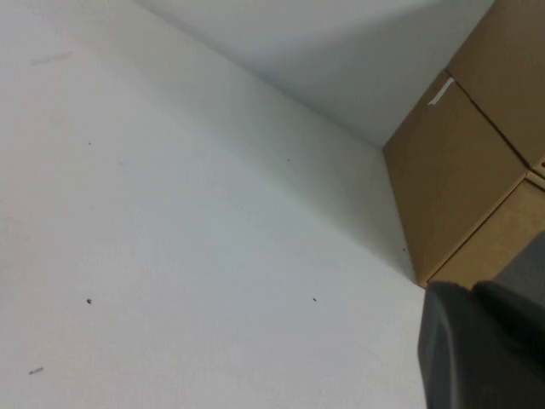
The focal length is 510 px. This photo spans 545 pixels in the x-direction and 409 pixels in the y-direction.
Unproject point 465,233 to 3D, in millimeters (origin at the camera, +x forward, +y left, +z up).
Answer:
(426, -162, -18)

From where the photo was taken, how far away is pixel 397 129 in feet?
2.336

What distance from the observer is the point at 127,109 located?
44.3 centimetres

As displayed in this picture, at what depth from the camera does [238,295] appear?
313mm

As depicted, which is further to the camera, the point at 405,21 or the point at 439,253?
the point at 405,21

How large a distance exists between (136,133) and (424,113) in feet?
1.237

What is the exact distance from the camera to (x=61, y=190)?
1.036 feet

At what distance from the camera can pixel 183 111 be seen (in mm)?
495

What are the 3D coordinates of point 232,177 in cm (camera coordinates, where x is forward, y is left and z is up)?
(43.1, 2.9, 2.8)

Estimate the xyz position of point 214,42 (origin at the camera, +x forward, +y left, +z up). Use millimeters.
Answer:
(690, 71, 225)

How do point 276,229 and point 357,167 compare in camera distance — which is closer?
point 276,229

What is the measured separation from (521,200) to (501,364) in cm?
36.5

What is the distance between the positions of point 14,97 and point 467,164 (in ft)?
1.262

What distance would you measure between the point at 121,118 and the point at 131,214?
0.129 m

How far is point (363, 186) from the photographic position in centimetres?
56.4

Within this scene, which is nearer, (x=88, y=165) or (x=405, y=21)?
(x=88, y=165)

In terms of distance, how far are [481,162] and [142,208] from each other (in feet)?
0.990

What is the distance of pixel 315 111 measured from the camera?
716 millimetres

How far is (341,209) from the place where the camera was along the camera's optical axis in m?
0.488

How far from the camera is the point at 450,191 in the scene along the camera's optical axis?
48.6cm

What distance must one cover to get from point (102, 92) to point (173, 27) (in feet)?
0.951
